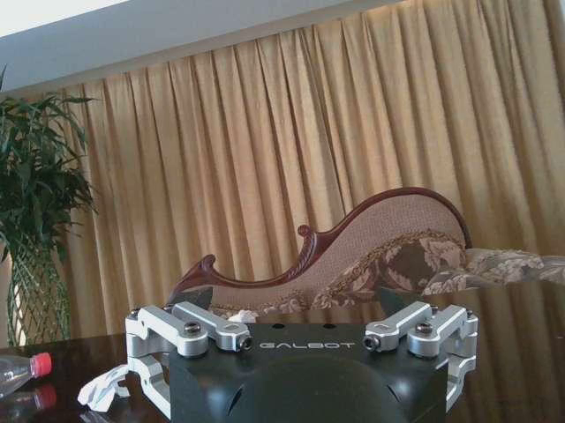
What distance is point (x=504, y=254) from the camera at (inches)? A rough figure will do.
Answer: 54 in.
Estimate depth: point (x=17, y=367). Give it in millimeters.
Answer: 494 mm.
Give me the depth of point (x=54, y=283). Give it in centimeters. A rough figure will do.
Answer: 204 cm.
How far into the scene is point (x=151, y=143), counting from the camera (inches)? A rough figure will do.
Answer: 103 in.
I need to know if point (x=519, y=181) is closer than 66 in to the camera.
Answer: No.
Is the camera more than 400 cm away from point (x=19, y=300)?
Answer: No.
